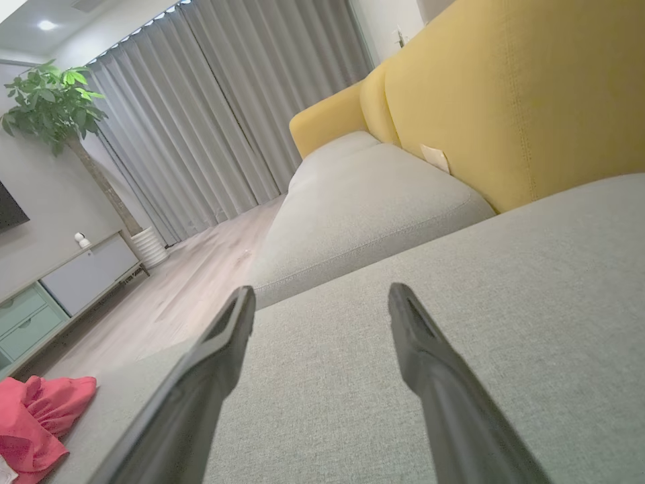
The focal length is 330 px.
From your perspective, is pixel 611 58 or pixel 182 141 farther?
pixel 182 141

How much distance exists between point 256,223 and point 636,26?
2.85m

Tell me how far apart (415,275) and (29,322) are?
250.0cm

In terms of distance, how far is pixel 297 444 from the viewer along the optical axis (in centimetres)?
24.0

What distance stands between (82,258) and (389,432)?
2.94m

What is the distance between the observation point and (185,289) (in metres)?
2.19

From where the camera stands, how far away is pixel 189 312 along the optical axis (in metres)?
1.76

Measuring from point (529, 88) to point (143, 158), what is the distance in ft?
13.71

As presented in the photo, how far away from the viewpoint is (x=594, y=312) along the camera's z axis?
24.0 cm

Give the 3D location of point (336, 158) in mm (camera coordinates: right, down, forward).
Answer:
(75, -434, 1787)

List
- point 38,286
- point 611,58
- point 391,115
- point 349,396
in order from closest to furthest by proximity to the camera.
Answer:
1. point 349,396
2. point 611,58
3. point 391,115
4. point 38,286

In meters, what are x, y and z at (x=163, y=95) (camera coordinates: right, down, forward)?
(-1.713, -1.578, 3.634)

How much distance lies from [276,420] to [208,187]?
4007 mm

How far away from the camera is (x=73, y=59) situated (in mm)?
3476

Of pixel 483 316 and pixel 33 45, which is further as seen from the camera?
pixel 33 45

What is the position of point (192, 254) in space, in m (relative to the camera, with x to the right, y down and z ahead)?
(-1.243, 0.121, 3.137)

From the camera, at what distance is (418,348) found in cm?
7.9

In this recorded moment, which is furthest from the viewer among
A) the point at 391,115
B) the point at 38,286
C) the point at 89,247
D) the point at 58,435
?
the point at 89,247

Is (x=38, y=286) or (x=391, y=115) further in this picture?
(x=38, y=286)

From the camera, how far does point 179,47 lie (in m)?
3.49

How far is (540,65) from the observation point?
489 millimetres

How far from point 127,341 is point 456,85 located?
1954mm

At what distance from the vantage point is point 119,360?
62.12 inches
